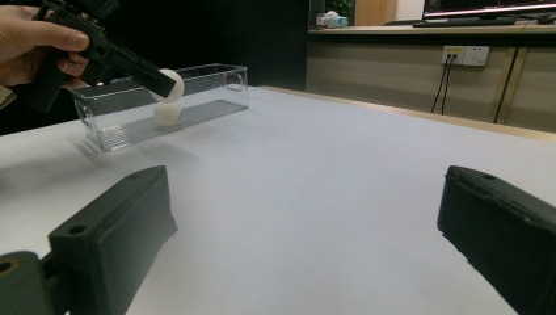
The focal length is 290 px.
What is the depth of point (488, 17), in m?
1.425
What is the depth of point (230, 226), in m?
0.226
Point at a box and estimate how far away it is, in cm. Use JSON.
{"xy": [114, 105], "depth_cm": 35.5}
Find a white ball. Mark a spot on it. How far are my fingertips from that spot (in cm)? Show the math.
Where the fingertips would meet: at (299, 173), depth ≈ 11.2 cm
White ball: at (167, 109), depth ≈ 40.5 cm
Forward = object depth - fingertip depth = 40.5 - 11.2 = 29.3 cm
Right of the fingertips ≈ -16.6 cm
Down from the fingertips ≈ -7.4 cm
Total distance = √(forward² + right² + down²) = √(29.3² + (-16.6)² + (-7.4)²) = 34.5 cm
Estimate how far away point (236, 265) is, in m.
0.189
